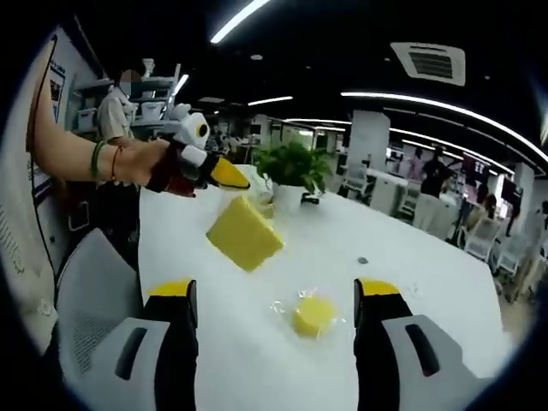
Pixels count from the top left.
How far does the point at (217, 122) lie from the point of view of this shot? Approximately 5.63 m.
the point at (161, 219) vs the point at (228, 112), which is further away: The point at (228, 112).
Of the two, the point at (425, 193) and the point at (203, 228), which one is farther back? The point at (425, 193).
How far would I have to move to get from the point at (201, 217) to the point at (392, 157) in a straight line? Approximately 6.01 m.
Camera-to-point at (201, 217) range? Approximately 0.69 m.
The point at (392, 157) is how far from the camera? Approximately 4.83 m.
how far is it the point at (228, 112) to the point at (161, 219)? Approximately 6.00 m.
